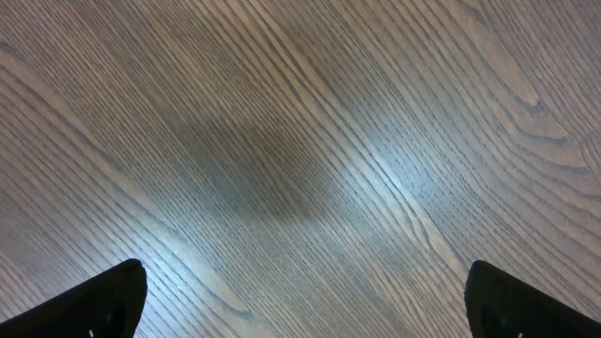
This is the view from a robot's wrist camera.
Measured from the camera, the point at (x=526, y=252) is 24.7 centimetres away.
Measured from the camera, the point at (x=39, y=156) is 23.0 centimetres away.
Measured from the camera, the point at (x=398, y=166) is 23.6 centimetres away.
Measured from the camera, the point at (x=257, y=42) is 22.2 centimetres away.
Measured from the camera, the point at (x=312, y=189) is 23.7 centimetres away.
